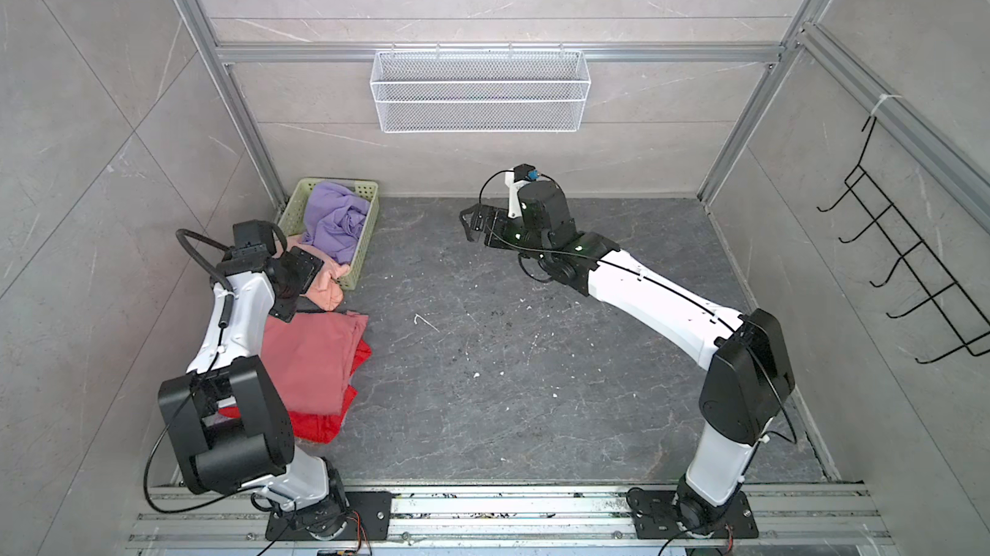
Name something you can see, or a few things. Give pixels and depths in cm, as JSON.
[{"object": "white wire mesh basket", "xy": [415, 96], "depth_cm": 95.3}]
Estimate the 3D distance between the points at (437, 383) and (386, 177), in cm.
58.6
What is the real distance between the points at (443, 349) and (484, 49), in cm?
62.8
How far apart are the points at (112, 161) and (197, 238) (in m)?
0.17
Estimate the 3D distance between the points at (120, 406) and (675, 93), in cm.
122.0
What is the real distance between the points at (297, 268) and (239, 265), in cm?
18.2
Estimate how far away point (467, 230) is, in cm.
76.0
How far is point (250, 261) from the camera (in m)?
0.62
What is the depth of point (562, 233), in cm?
64.6
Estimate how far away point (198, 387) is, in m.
0.45
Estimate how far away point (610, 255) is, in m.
0.60
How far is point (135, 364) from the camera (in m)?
0.75
